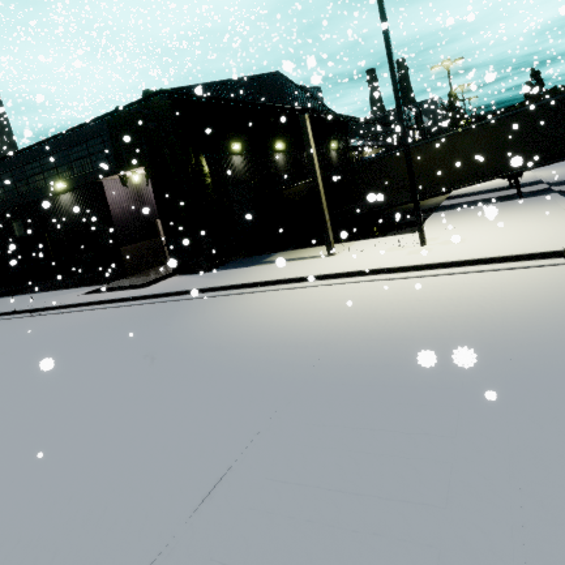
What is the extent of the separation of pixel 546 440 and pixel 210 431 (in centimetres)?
404

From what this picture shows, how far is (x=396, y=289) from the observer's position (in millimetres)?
10801

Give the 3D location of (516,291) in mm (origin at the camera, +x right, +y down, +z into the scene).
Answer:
(4822, 145, 8803)

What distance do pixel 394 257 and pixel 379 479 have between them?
30.8ft

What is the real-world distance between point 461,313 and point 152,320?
8.97m

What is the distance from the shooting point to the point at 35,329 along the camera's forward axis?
1558 cm

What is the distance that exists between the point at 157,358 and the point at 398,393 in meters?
5.69

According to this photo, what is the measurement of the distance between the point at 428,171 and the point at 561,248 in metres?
11.8

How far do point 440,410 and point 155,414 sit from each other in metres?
4.31

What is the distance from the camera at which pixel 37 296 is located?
22.7 meters

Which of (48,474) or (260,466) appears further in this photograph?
(48,474)

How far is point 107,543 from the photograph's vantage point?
443cm

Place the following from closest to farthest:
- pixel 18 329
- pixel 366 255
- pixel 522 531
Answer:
1. pixel 522 531
2. pixel 366 255
3. pixel 18 329

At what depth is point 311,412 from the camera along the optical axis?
598 cm

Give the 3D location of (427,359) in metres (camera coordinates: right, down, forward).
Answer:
(1.30, 0.67, 3.88)

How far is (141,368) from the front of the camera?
359 inches

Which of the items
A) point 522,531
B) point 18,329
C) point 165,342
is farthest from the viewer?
point 18,329

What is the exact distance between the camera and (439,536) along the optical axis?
3.71m

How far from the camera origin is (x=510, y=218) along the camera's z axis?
1531 centimetres

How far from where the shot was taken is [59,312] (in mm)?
17696

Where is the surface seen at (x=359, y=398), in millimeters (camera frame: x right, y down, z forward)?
(1072, 1595, 6072)

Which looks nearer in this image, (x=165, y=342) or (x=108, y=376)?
(x=108, y=376)

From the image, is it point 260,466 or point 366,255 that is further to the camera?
point 366,255
